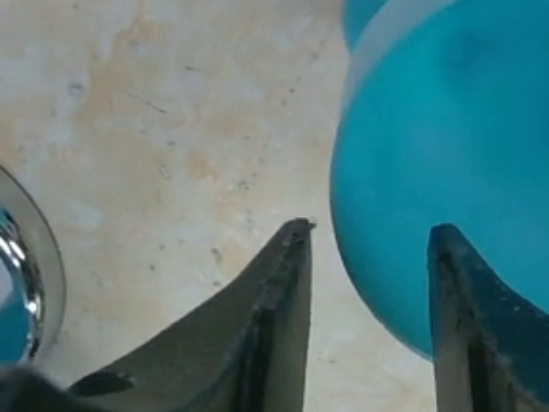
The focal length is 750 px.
**Pick the farther one: point (121, 298) or point (546, 218).**
Point (121, 298).

**How far off is point (406, 290) from whoever took this picture?**
0.148 metres.

**what is distance of point (332, 271) to the camera**
0.330 metres.

**How far from the camera would you say point (176, 212) is?**
0.322 metres.

**how far is point (406, 290) from point (121, 298) in real life**
0.217 metres.

**Judging from the image, how far is point (305, 216) from point (176, 212)?**
0.054 metres.

**How far into the scene is point (305, 216), counting from the camera?**
0.319 metres.

**From where this photo was taken, how far away is point (58, 58)?**
0.296 metres.

